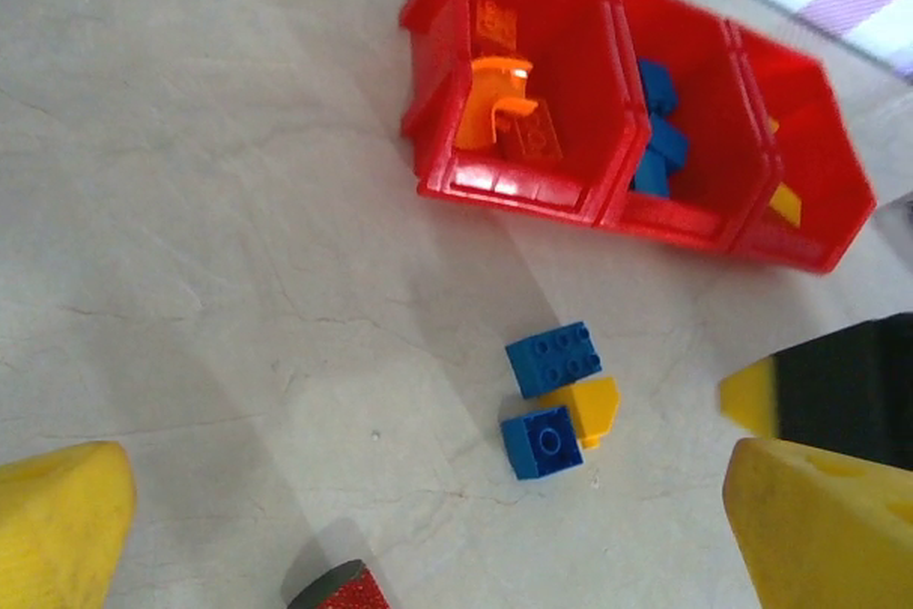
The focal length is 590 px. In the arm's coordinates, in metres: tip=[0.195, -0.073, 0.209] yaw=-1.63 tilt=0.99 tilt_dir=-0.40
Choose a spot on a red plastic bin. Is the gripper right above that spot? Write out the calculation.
Red plastic bin: pixel (573, 36)
Going straight down, the gripper lands at: (221, 514)
Gap right in the image ≈ 0.180 m
Gap up in the image ≈ 0.295 m
Image right, in the arm's axes = (cos(yaw), sin(yaw)) = (cos(-1.63), sin(-1.63)) = (-0.059, -0.998)
Image up, in the arm's axes = (-sin(yaw), cos(yaw)) = (0.998, -0.059)
Move = gap right × image right + gap up × image up = 0.180 × (-0.059, -0.998) + 0.295 × (0.998, -0.059) = (0.284, -0.197) m
Goal = tip + move = (0.195, -0.073) + (0.284, -0.197) = (0.479, -0.270) m
Distance to move = √(0.284² + (-0.197)²) = 0.346 m
Lined up (within 0.02 m)? 0.346 ≥ 0.02, so no
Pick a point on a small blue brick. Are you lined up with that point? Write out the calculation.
Small blue brick: pixel (540, 439)
Going straight down, the gripper lands at: (221, 514)
Gap right in the image ≈ 0.152 m
Gap up in the image ≈ 0.036 m
Image right, in the arm's axes = (cos(yaw), sin(yaw)) = (cos(-1.63), sin(-1.63)) = (-0.059, -0.998)
Image up, in the arm's axes = (-sin(yaw), cos(yaw)) = (0.998, -0.059)
Move = gap right × image right + gap up × image up = 0.152 × (-0.059, -0.998) + 0.036 × (0.998, -0.059) = (0.027, -0.154) m
Goal = tip + move = (0.195, -0.073) + (0.027, -0.154) = (0.222, -0.227) m
Distance to move = √(0.027² + (-0.154)²) = 0.156 m
Lined up (within 0.02 m)? 0.156 ≥ 0.02, so no
